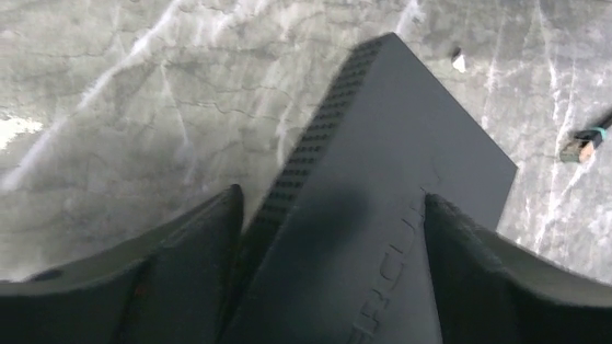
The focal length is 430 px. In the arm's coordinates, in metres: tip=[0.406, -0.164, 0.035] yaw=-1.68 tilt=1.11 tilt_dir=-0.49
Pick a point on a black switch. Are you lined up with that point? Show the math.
Black switch: pixel (372, 169)
Where the gripper would land if lowered vertically: (331, 200)
Gap right in the picture ≈ 0.016 m
Gap up in the picture ≈ 0.011 m
Picture right, in the arm's axes = (cos(yaw), sin(yaw)) = (cos(-1.68), sin(-1.68)) = (-0.109, -0.994)
Picture up, in the arm's axes = (-sin(yaw), cos(yaw)) = (0.994, -0.109)
Move = gap right * picture right + gap up * picture up = 0.016 * (-0.109, -0.994) + 0.011 * (0.994, -0.109) = (0.009, -0.017) m
New position = tip + move = (0.406, -0.164) + (0.009, -0.017) = (0.415, -0.181) m
Length of the move = sqrt(0.009^2 + (-0.017)^2) = 0.019 m
Lined up (within 0.02 m)? 0.019 < 0.02, so yes
